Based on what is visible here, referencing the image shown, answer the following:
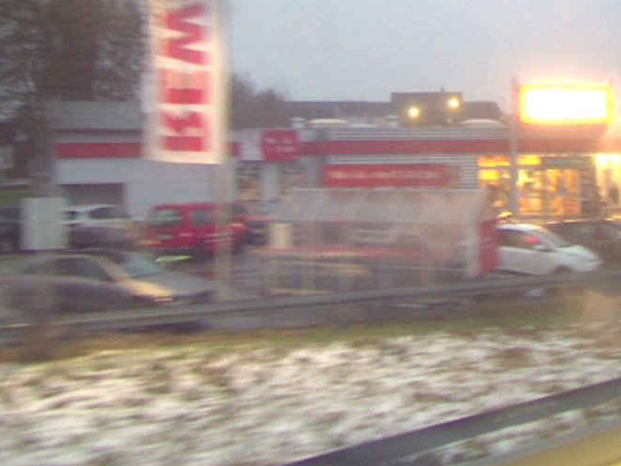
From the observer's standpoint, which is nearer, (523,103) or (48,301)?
(48,301)

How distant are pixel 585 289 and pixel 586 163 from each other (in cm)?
2879

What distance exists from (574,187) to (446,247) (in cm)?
3004

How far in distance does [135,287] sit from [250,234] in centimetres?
1670

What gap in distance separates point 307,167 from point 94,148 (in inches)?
413

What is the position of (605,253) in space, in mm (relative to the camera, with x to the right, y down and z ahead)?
(7677, 502, 24119)

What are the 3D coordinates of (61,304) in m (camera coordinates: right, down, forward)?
(-5.03, 1.37, 19.07)

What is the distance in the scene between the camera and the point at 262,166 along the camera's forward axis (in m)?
46.0

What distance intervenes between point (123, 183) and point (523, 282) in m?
29.1

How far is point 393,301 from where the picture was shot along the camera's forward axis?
20828mm

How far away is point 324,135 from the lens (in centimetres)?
4611

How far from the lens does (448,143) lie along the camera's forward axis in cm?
4668

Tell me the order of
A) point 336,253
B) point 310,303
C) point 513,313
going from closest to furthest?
1. point 310,303
2. point 513,313
3. point 336,253

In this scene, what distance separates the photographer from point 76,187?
44913 millimetres

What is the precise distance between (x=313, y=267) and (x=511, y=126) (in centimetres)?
2781

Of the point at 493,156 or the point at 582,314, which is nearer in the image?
the point at 582,314

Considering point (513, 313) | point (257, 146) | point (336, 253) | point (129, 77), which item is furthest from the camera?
point (257, 146)

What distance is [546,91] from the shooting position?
47.0 metres

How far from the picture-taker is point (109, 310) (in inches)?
671

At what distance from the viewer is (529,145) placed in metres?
48.0

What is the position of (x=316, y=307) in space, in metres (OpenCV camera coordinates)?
(0.12, 1.39, 18.58)

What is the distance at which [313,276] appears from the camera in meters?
22.8
